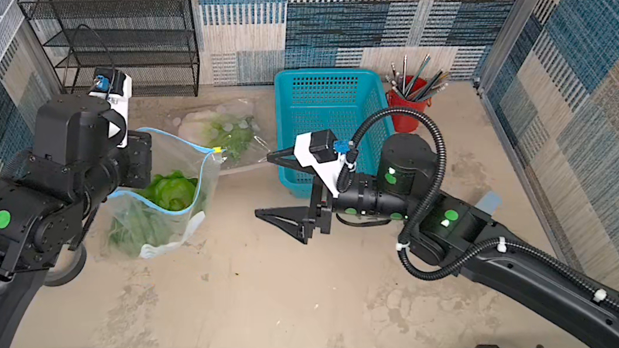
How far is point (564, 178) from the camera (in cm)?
95.9
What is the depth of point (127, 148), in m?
0.54
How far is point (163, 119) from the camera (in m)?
1.17
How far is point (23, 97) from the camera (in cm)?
110.3
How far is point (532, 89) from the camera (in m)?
1.06
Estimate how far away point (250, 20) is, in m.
1.11
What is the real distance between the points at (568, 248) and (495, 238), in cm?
61.7
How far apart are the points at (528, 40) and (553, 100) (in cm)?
16.9
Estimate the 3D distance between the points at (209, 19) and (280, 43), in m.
0.20
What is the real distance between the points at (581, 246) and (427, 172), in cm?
66.0
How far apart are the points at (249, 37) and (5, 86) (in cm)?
58.8
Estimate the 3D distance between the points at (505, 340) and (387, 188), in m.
0.53
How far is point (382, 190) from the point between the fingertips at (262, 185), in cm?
16.5
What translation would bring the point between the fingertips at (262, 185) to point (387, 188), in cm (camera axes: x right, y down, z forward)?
15.2, -0.7, -8.5
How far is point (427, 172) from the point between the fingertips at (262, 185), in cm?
22.6
